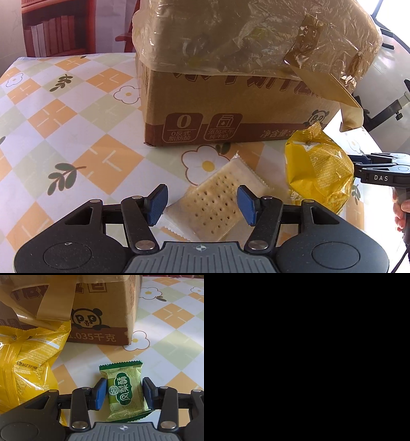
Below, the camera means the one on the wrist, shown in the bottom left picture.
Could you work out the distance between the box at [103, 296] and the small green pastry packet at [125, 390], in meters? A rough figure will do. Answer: 0.10
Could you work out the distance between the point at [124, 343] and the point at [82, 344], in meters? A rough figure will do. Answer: 0.06
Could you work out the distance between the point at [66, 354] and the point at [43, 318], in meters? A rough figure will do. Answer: 0.11
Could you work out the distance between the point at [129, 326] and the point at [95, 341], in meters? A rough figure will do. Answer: 0.06
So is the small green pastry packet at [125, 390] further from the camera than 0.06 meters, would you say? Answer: yes
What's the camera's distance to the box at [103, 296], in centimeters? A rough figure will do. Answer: 15
